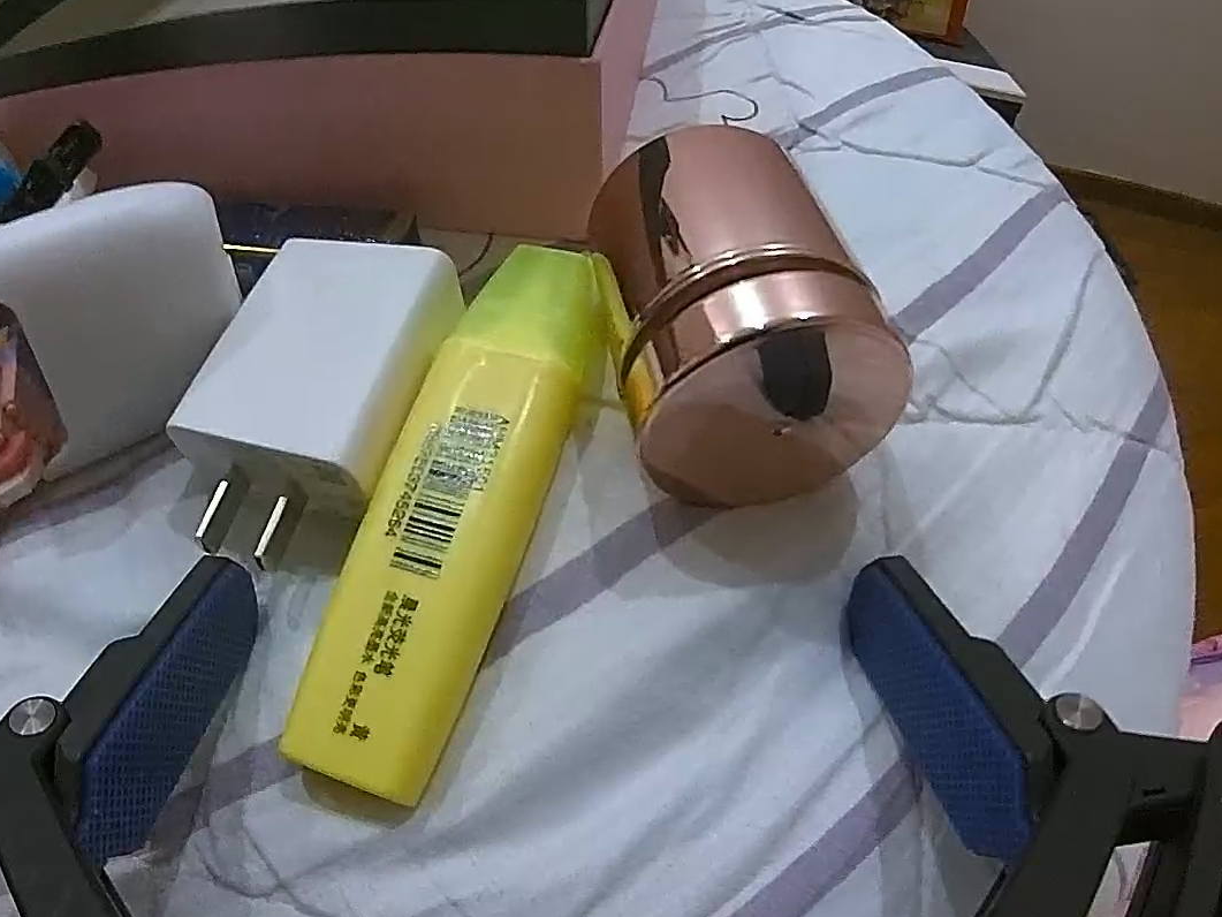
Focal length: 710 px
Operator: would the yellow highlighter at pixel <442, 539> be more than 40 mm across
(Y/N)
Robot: N
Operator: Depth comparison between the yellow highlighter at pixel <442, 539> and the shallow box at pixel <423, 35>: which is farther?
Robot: shallow box
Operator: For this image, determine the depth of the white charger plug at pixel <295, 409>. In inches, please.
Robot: 4.3
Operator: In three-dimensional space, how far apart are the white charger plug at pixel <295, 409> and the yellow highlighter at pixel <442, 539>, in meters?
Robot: 0.032
